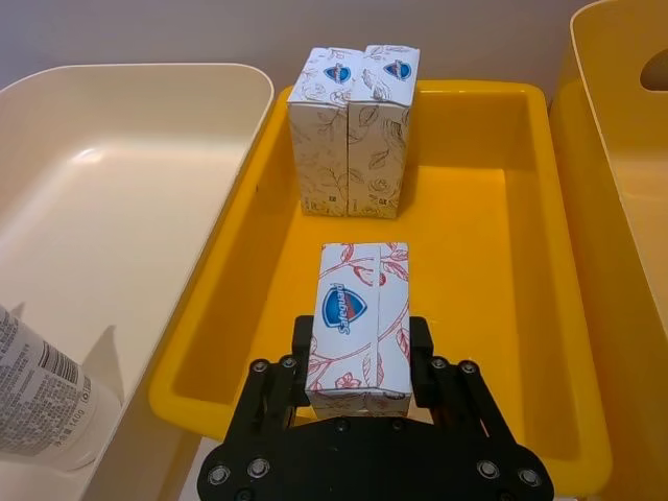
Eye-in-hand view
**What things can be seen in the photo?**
Three small boxes, plastic bins, a white container, a black gripper

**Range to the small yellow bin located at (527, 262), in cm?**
about 23.3 centimeters

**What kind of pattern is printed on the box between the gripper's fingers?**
Red flowers, leaves and branches on white

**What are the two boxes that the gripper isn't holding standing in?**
A yellow plastic bin

